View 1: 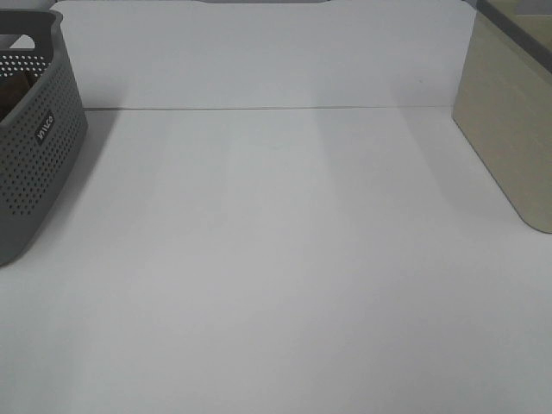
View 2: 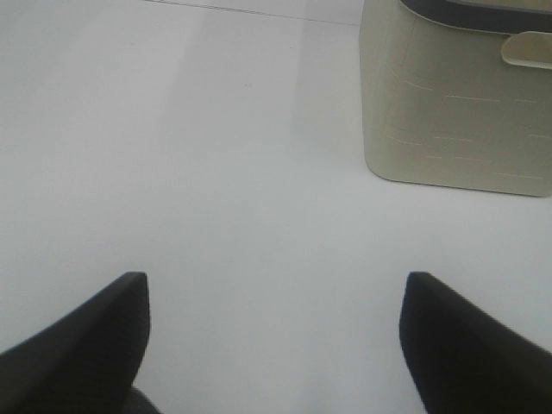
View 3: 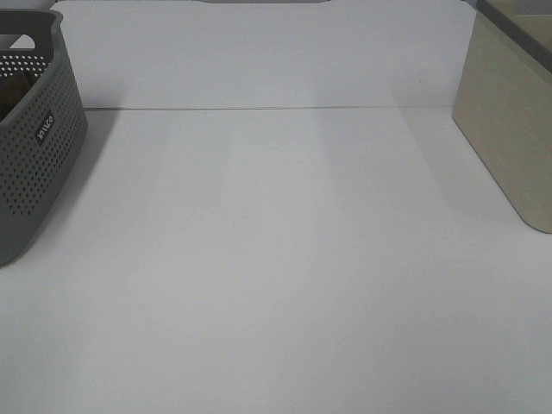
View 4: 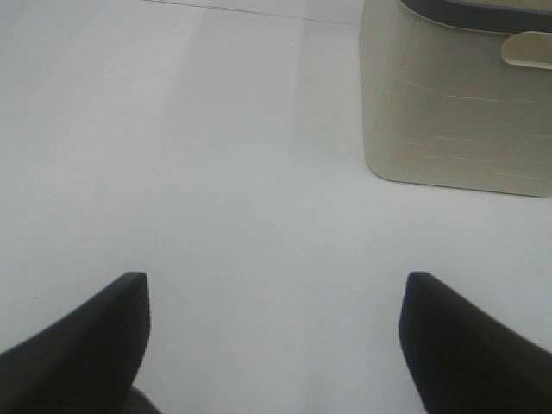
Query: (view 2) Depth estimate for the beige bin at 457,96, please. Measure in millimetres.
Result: The camera is 373 millimetres from the beige bin at 457,96.
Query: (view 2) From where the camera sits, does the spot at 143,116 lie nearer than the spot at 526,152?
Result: no
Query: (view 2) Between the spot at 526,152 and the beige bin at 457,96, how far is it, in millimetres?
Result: Straight line: 104 millimetres.
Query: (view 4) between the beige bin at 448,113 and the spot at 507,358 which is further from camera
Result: I think the beige bin at 448,113.
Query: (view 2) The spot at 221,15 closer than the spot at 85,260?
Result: no
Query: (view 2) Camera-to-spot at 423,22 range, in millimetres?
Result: It's about 329 millimetres away.
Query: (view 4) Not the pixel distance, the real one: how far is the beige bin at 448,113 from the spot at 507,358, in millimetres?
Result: My estimate is 347 millimetres.
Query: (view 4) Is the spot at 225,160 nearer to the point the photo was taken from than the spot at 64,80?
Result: yes
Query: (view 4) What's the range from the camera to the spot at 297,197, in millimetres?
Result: About 465 millimetres.
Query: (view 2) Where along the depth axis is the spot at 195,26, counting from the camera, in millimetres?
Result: It's roughly 668 millimetres from the lens.
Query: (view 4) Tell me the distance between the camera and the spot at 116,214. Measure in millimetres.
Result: 439 millimetres.
